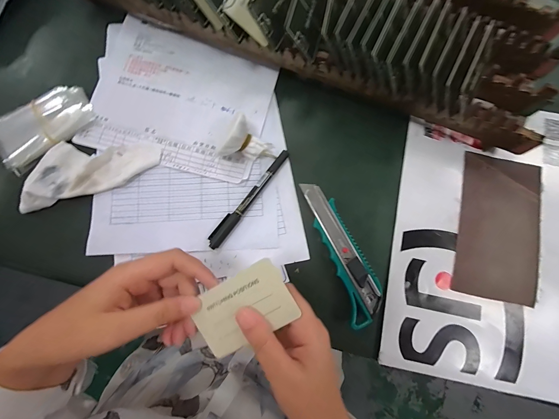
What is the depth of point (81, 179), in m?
0.299
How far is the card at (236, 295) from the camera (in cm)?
21.7
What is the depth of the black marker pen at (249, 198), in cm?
30.7
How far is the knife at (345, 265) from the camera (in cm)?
29.2
